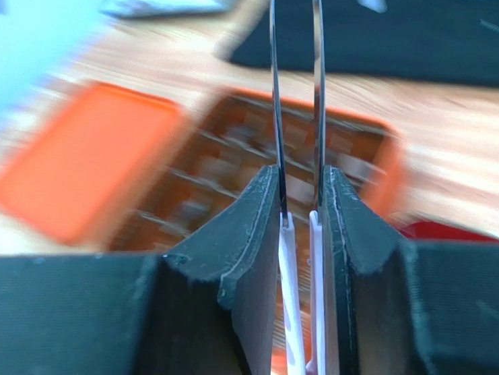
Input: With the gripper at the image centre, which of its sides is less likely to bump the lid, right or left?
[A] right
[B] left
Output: A
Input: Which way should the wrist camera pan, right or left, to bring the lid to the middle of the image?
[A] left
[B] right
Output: A
